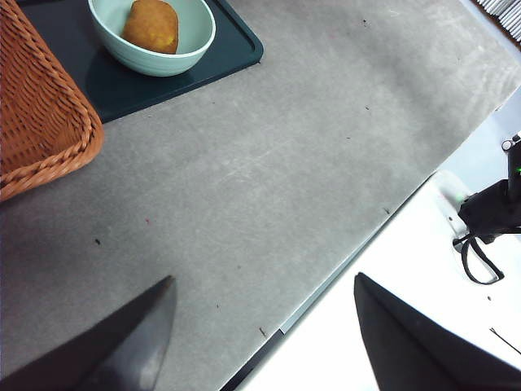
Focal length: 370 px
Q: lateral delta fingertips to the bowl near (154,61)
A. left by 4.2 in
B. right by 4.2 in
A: A
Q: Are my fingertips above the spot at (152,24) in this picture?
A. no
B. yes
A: A
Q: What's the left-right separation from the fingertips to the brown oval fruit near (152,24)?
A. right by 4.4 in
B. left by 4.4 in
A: B
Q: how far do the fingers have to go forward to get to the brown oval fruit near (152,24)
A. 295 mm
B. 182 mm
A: A
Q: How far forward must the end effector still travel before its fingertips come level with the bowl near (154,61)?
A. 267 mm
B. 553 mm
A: A
